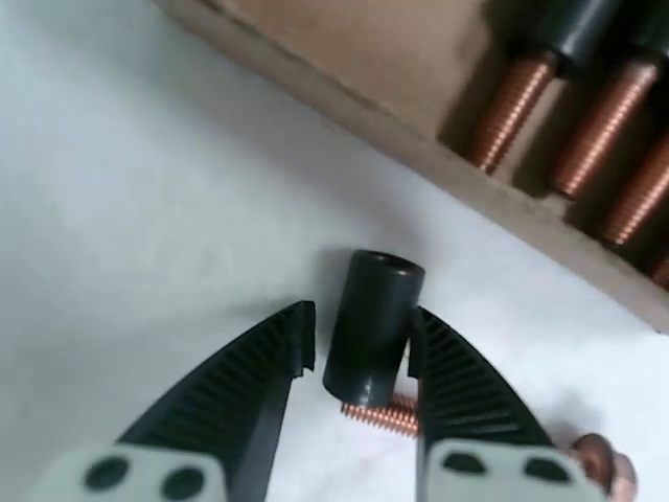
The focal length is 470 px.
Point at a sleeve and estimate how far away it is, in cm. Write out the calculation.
Pixel: (375, 315)
Edge pixels: (336, 321), (408, 338)
Span in the image = sqrt((408 - 336)^2 + (338 - 321)^2) = 74 px
Real span ≈ 1.8 cm
Distance = focal length * real span / span in the image = 470 * 1.8 / 74 = 11.4 cm
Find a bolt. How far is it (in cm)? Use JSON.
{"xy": [378, 417], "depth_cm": 12.0}
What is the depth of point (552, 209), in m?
0.117
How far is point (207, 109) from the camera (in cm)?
10.9
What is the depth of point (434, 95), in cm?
11.1
